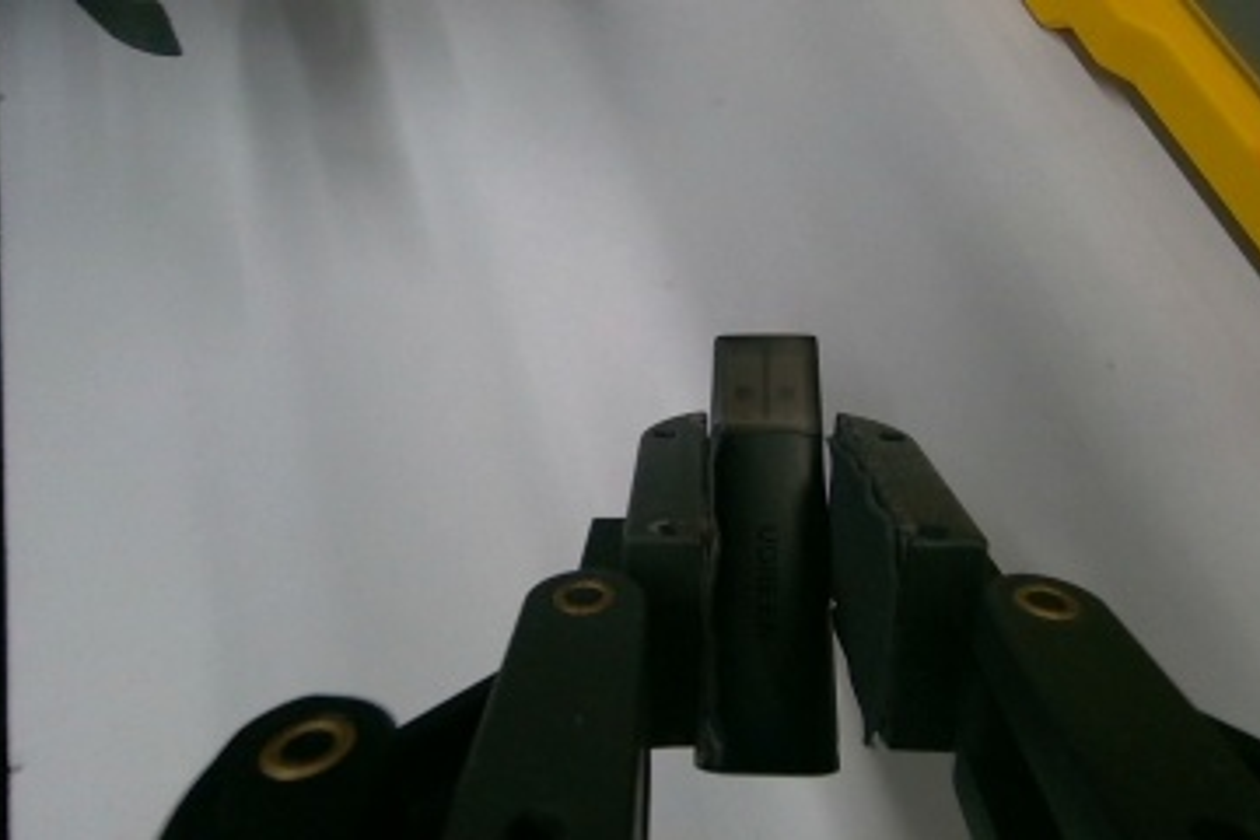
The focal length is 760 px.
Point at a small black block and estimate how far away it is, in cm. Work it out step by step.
Location: (764, 561)
Edges: (768, 337), (768, 771)
Span in the image = 771 - 337 = 434 px
Actual span ≈ 5.4 cm
Depth = focal length * actual span / span in the image = 760 * 5.4 / 434 = 9.5 cm
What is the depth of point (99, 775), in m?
0.163
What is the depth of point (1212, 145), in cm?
17.3
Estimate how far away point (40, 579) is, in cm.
18.1
